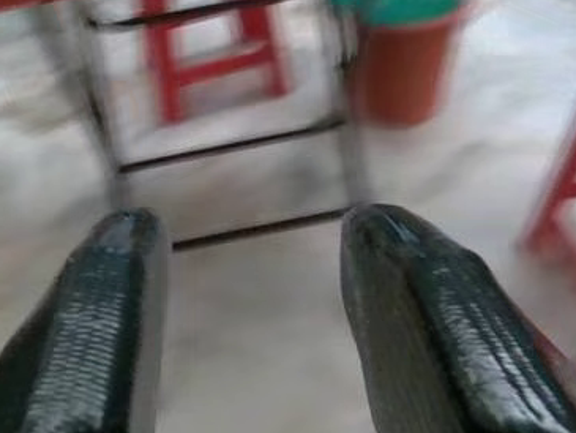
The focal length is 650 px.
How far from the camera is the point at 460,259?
7.7 centimetres

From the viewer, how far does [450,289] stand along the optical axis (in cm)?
7.1

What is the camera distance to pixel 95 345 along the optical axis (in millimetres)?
61

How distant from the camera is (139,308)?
0.07 m

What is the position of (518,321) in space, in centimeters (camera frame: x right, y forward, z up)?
(2.3, 6.9, -1.1)

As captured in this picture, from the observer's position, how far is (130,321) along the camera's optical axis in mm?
65

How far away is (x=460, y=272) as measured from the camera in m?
0.07

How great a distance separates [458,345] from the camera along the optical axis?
65mm

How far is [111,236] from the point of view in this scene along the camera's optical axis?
0.255ft

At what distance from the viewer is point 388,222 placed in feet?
0.29
